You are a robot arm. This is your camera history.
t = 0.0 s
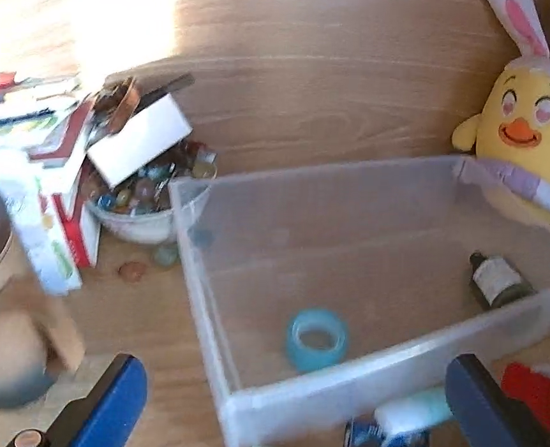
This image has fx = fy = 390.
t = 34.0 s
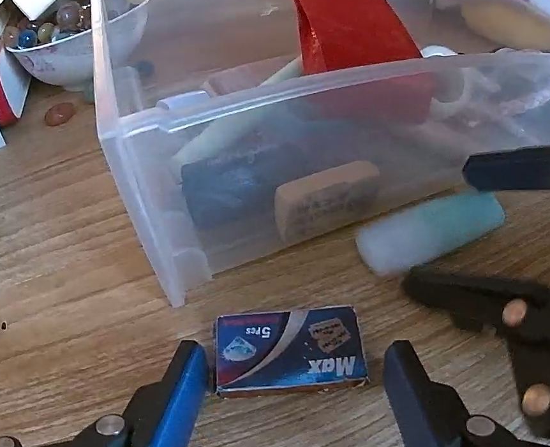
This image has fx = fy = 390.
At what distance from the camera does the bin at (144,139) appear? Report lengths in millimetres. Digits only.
84

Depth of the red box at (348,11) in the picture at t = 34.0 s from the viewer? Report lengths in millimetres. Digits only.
174

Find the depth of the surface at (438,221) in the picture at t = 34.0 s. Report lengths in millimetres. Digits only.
149

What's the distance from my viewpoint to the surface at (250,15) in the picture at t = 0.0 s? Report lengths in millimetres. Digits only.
300

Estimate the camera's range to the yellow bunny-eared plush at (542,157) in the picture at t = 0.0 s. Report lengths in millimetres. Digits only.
299

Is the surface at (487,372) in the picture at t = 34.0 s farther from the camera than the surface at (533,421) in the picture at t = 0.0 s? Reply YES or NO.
YES

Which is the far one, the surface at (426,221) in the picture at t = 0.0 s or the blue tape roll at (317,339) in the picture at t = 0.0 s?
surface at (426,221) in the picture at t = 0.0 s

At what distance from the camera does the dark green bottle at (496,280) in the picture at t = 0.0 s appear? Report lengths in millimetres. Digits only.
242

